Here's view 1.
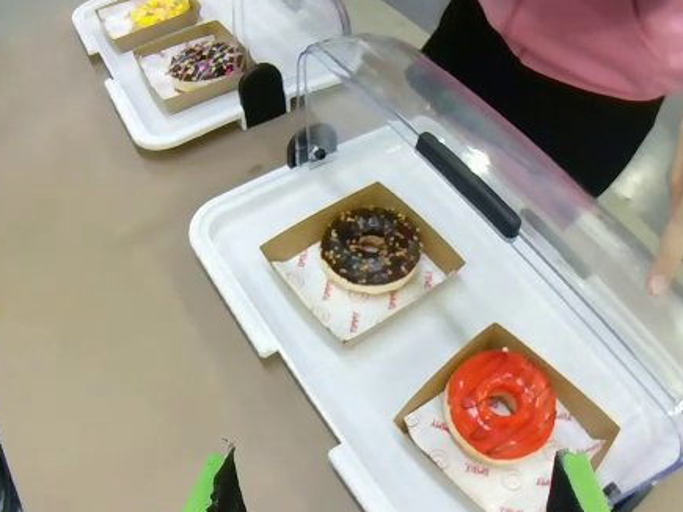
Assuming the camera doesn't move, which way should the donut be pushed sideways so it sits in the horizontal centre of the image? left
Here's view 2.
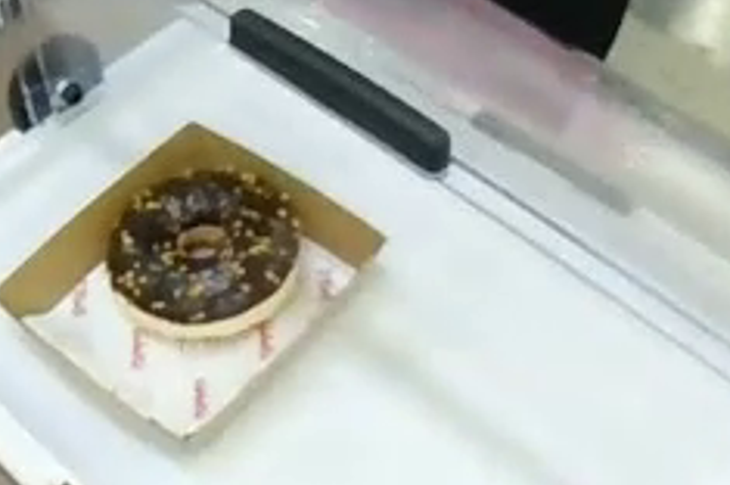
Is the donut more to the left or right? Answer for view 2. left
